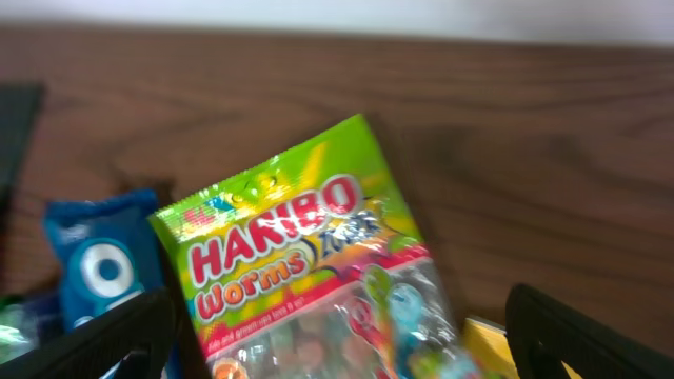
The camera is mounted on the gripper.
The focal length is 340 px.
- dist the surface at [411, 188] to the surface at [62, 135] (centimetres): 25
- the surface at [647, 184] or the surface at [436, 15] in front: surface at [647, 184]
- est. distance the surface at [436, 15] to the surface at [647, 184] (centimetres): 17
